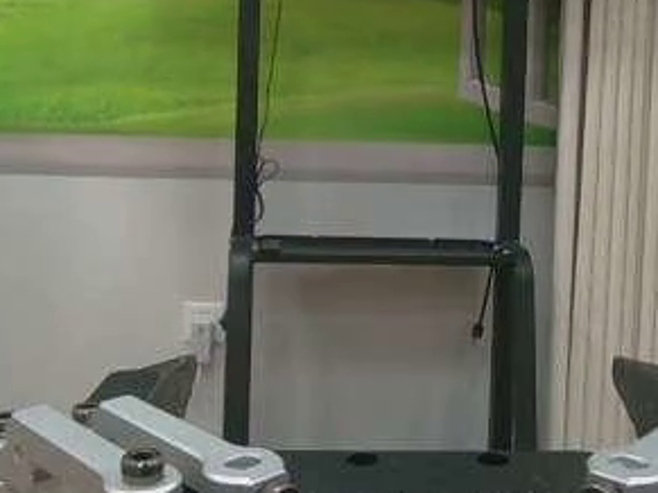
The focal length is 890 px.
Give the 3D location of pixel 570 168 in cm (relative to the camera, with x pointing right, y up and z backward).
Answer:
(47.1, 15.3, -169.1)

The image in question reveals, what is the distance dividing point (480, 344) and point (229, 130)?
2.274 feet

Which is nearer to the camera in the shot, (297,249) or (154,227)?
(297,249)

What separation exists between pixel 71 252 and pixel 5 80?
37.5 centimetres

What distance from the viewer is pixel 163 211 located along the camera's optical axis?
1.838m

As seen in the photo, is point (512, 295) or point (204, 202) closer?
point (512, 295)

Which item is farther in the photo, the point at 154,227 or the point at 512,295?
the point at 154,227

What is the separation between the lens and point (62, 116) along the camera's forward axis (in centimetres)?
180.7

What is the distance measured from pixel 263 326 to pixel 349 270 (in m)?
0.215

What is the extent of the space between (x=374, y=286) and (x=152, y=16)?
716 mm

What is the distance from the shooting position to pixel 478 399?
1.901 m

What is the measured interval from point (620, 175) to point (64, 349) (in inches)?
46.61

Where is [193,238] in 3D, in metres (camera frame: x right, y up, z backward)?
(-0.277, 0.020, -1.847)

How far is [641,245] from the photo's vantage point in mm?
1709

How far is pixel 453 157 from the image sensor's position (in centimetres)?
182.3

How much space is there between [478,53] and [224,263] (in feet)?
2.235

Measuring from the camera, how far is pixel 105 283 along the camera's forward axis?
73.29 inches

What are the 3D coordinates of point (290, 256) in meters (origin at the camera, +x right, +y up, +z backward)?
(-0.064, -0.015, -1.554)

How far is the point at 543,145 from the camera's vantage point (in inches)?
71.36

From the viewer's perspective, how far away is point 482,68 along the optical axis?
1.795m

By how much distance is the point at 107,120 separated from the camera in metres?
1.809
